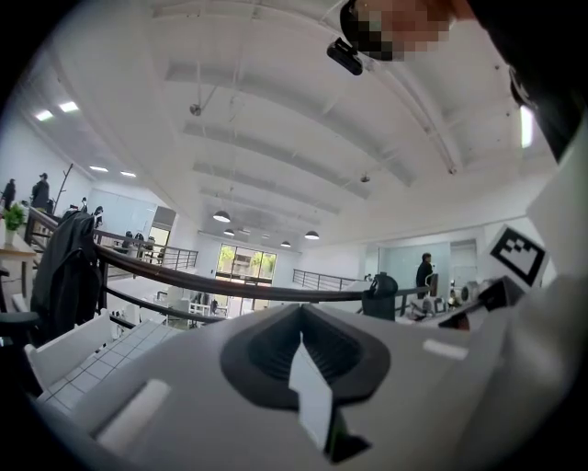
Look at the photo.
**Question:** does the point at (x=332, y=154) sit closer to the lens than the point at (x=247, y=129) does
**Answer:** no

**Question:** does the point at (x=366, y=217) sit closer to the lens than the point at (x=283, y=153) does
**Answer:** no

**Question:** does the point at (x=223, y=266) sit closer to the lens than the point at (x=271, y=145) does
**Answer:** no

